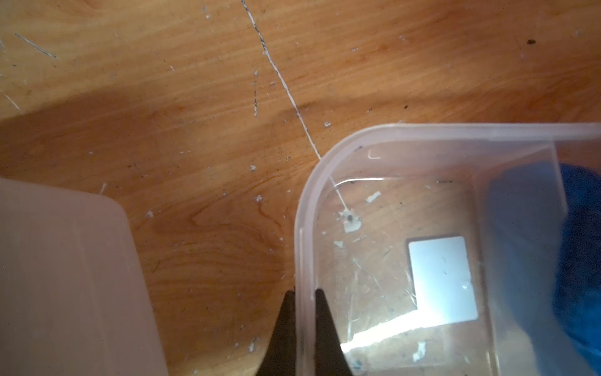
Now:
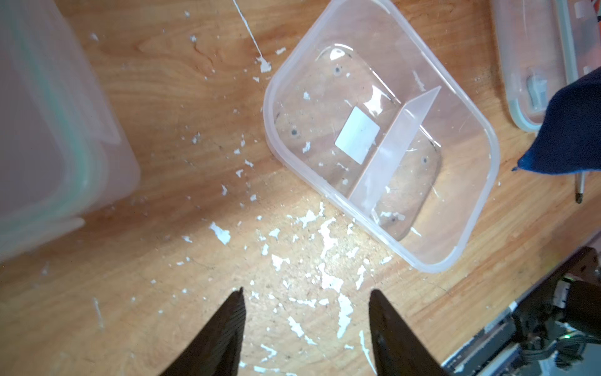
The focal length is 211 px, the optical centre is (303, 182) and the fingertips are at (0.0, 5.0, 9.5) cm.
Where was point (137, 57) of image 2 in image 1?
[191, 232]
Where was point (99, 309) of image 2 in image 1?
out of view
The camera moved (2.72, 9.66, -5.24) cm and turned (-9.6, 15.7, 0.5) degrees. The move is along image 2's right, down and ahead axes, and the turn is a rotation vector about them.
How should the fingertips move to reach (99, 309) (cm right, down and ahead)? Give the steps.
Match in image 1: out of view, so can't triangulate
Depth by eye: about 14.8 cm
Right of the camera: about -14.4 cm
Down from the camera: about 8.4 cm
From the fingertips = (right, down, depth) - fingertips = (-14.4, 8.4, 14.8) - (0.0, 5.0, 9.5) = (-14.4, 3.4, 5.3) cm
Would the fingertips close on that exact spot? no
